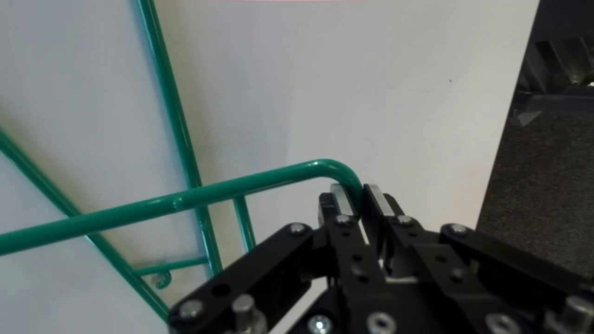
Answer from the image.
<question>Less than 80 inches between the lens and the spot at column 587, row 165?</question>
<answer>yes</answer>
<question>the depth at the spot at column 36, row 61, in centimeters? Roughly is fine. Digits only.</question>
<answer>18</answer>
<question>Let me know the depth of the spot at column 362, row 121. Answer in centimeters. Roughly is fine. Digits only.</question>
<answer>21</answer>
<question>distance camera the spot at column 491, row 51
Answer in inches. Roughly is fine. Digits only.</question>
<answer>8</answer>
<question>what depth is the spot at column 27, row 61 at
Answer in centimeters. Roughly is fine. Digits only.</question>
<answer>18</answer>
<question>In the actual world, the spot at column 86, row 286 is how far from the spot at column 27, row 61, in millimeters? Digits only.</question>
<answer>147</answer>
